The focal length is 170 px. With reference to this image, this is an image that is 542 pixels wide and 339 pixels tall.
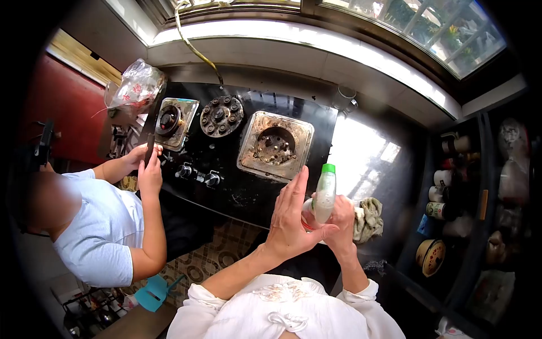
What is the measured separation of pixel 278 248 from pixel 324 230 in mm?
78

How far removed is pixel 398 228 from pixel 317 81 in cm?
71.6

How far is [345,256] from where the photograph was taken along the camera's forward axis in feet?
1.00

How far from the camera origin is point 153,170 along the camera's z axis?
38.8 cm

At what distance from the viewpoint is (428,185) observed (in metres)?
0.50

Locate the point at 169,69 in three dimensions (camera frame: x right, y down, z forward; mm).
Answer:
(-600, -609, 674)

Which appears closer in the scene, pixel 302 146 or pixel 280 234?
pixel 280 234

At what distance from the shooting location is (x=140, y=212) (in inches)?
16.82

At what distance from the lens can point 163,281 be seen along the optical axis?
1.12 meters

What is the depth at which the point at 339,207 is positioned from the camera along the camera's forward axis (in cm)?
31.2

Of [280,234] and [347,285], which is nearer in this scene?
[280,234]

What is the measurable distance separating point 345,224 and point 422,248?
0.48 metres

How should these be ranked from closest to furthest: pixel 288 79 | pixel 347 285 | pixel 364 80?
pixel 347 285 → pixel 364 80 → pixel 288 79

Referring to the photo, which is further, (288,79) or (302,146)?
(288,79)

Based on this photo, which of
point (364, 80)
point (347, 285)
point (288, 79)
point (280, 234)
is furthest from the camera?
point (288, 79)

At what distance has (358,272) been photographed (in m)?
0.31

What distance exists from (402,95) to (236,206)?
698 mm

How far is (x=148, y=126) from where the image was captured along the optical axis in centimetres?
54.7

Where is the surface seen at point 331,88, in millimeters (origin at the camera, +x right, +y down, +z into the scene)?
(209, -361, 598)

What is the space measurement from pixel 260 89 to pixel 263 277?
677mm

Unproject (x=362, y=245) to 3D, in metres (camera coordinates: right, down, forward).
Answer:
(0.332, 0.254, 0.593)

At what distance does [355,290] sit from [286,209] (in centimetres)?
26.9

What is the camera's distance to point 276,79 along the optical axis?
651 mm
